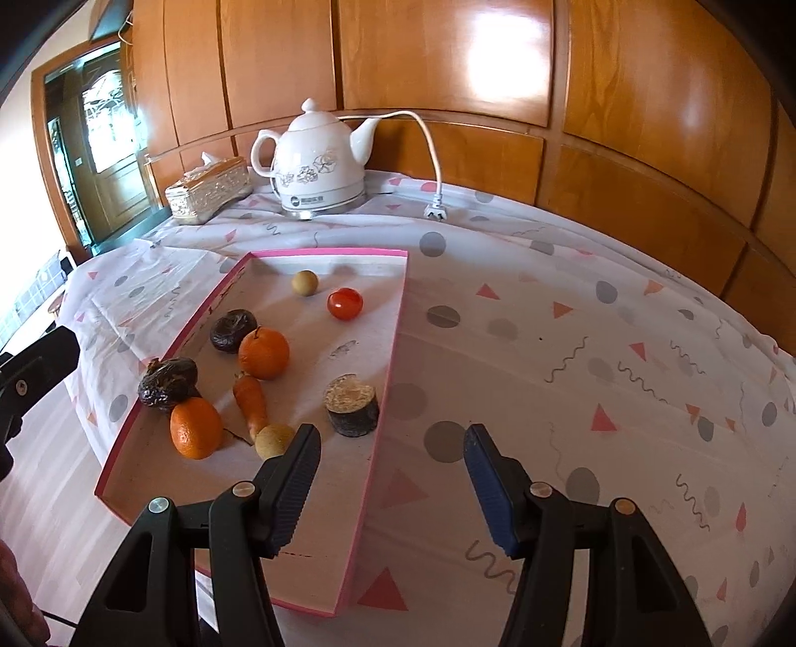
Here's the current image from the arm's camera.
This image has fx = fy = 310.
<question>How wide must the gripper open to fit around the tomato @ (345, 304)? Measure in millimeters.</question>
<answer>32 millimeters</answer>
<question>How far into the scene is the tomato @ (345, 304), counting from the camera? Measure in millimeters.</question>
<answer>254 millimeters</answer>
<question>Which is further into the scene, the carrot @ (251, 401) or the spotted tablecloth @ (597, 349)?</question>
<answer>the spotted tablecloth</answer>
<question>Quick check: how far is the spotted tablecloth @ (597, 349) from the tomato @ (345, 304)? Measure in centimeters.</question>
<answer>24.4 centimeters</answer>
